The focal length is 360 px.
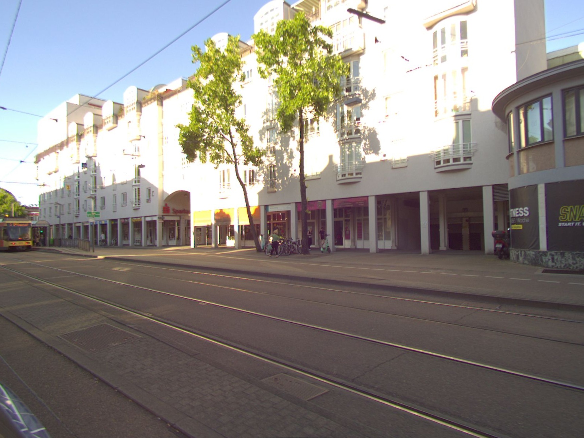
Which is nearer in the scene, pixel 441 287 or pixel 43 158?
pixel 441 287

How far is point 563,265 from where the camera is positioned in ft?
40.2

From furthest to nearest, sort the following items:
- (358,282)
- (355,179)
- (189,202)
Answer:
(189,202) > (355,179) > (358,282)

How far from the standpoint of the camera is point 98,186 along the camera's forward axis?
51.4 metres

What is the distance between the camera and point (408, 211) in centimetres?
2598

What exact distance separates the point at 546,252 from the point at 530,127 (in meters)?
4.63

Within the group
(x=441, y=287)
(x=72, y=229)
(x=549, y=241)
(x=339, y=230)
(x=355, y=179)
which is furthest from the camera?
(x=72, y=229)

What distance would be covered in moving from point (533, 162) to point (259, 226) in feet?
65.4

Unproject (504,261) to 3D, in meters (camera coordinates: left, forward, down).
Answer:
(-9.52, 16.15, 1.84)

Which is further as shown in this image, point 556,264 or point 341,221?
point 341,221

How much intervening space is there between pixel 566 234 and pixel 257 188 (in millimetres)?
21342

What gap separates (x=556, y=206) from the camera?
40.9 feet

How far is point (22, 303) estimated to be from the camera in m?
8.05

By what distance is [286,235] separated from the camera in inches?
1227

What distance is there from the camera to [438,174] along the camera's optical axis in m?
19.8

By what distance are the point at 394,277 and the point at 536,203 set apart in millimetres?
6246

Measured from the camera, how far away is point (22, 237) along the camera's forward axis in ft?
132

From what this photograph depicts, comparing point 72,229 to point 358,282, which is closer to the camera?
point 358,282

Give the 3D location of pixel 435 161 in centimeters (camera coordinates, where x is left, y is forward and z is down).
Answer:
(-793, 1991, -306)

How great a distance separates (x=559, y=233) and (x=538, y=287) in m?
4.70

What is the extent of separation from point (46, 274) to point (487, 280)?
57.6ft

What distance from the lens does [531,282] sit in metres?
9.99

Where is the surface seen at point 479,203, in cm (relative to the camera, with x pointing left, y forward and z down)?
(-1312, 2538, -104)
